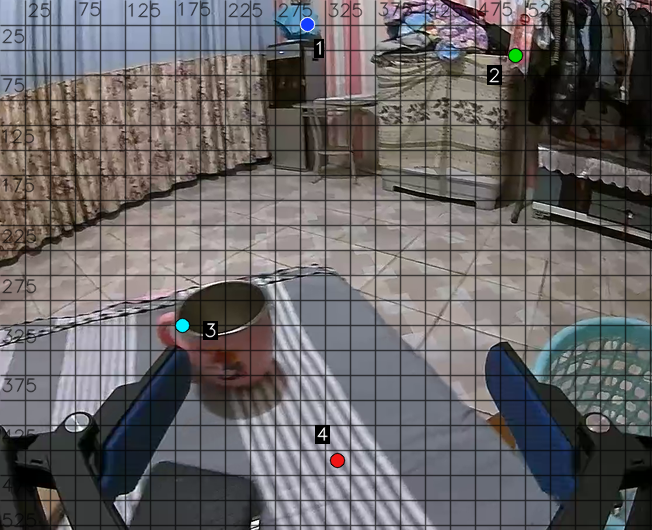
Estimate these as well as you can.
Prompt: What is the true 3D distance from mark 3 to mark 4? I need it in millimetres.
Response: 150

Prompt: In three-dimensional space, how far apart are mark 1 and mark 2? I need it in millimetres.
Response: 1647

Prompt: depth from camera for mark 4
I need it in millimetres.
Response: 224

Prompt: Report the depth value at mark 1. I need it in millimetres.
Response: 2311

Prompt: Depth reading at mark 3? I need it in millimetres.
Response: 257

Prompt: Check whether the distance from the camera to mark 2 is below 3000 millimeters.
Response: yes

